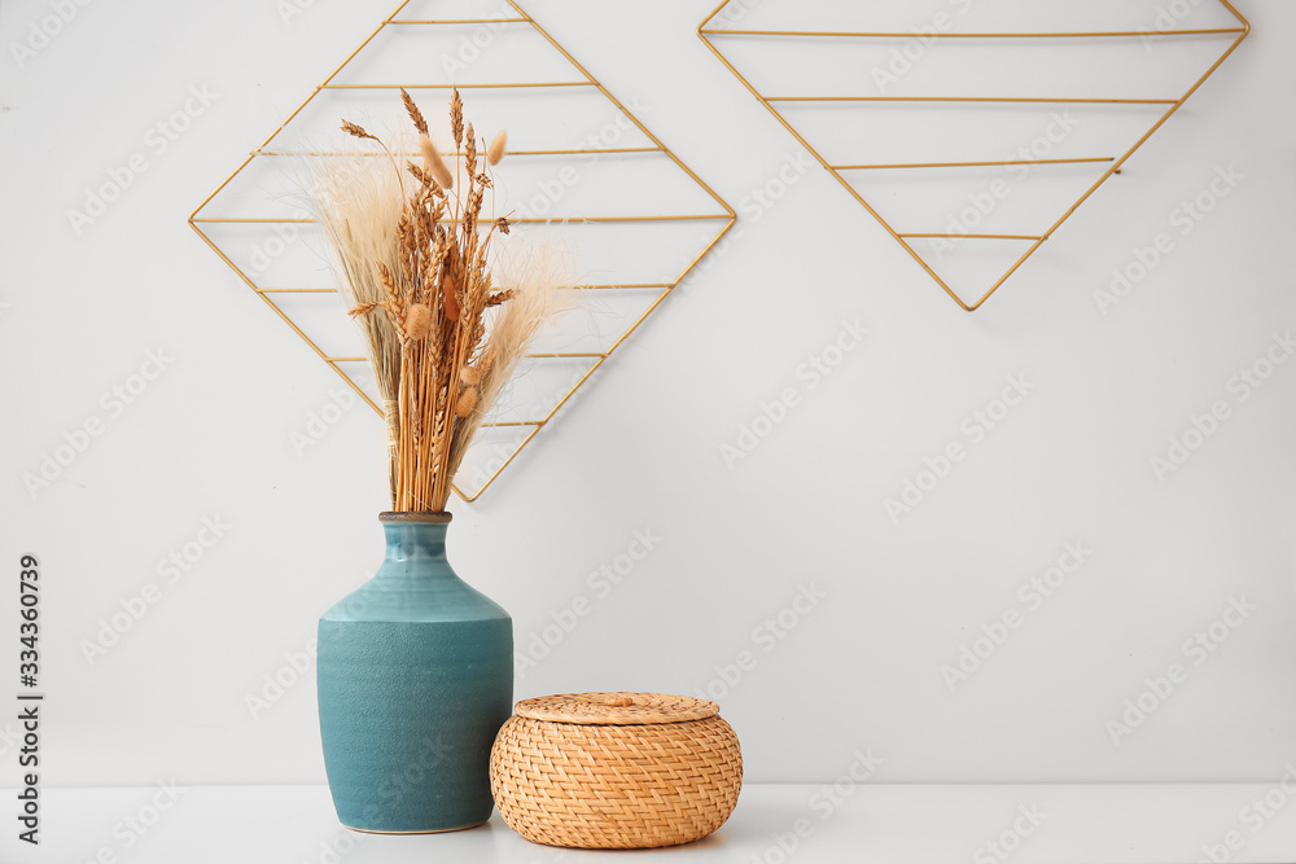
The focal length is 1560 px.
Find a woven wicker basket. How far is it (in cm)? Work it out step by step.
Pixel: (614, 768)
Opposite edges: (490, 771), (741, 768)
Size in the image = sqrt((741 - 490)^2 + (771 - 768)^2) = 251 px
Actual size: about 18.5 cm
Depth = focal length * actual size / size in the image = 1560 * 18.5 / 251 = 115.0 cm
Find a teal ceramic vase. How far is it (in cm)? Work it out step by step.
Pixel: (412, 689)
Opposite edges: (407, 832), (420, 513)
Size in the image = sqrt((420 - 407)^2 + (832 - 513)^2) = 319 px
Actual size: about 24.6 cm
Depth = focal length * actual size / size in the image = 1560 * 24.6 / 319 = 120.3 cm
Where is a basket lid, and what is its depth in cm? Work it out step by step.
Pixel: (617, 709)
Opposite edges: (513, 709), (718, 709)
Size in the image = 718 - 513 = 205 px
Actual size: about 15.6 cm
Depth = focal length * actual size / size in the image = 1560 * 15.6 / 205 = 118.7 cm
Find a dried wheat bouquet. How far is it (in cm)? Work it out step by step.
Pixel: (428, 292)
Opposite edges: (401, 93), (443, 509)
Size in the image = sqrt((443 - 401)^2 + (509 - 93)^2) = 418 px
Actual size: about 33.5 cm
Depth = focal length * actual size / size in the image = 1560 * 33.5 / 418 = 125.0 cm
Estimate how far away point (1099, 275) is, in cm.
140.0
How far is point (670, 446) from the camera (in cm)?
140.1
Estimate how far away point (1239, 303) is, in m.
1.395
